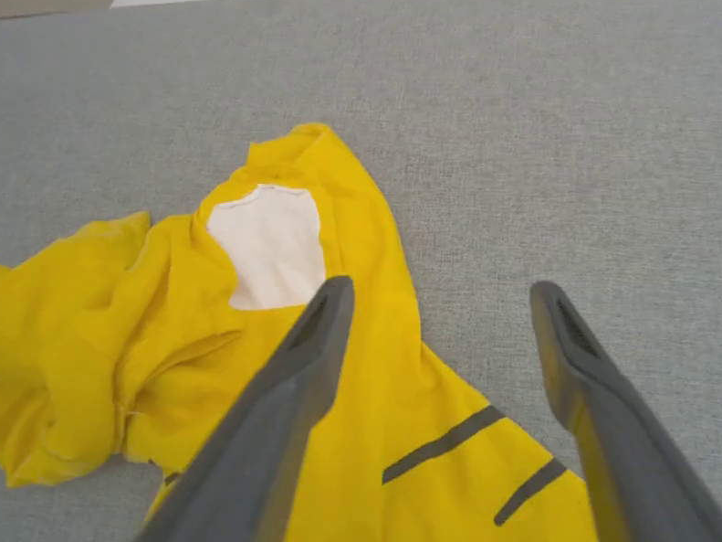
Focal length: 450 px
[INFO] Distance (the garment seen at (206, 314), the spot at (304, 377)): 125 mm
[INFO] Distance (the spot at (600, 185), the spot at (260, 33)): 251 mm
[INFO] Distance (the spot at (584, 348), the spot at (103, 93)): 352 mm
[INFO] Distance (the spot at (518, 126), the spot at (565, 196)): 50 mm
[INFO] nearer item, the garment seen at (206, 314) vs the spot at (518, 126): The garment seen at (206, 314)
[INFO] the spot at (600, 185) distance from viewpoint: 210 mm
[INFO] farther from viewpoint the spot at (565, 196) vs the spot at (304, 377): The spot at (565, 196)
